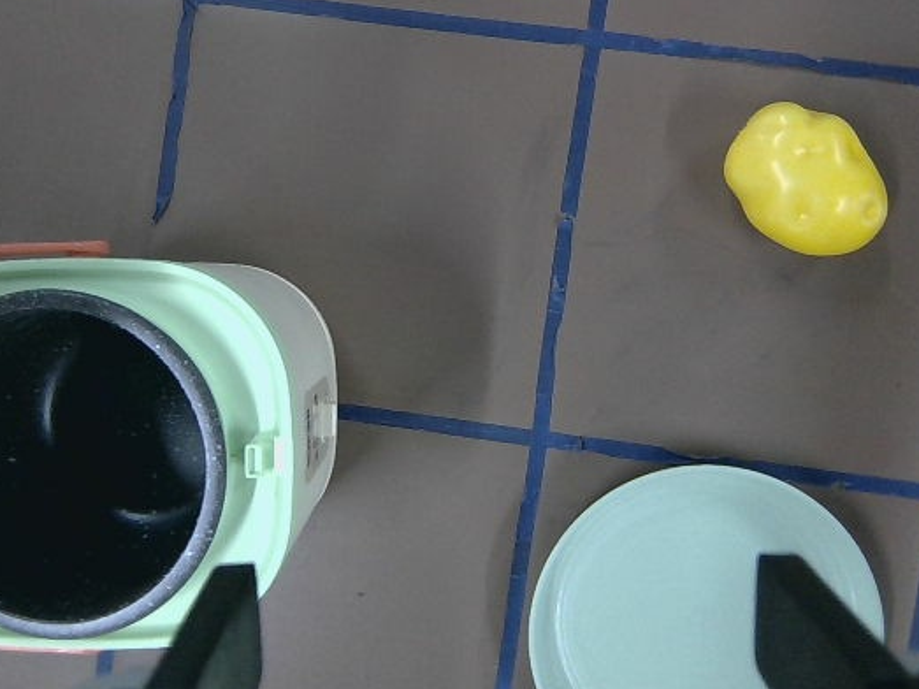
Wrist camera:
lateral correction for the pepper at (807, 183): Right.
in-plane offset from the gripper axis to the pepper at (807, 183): 7 in right, 3 in up.
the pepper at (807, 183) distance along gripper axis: 11 in.
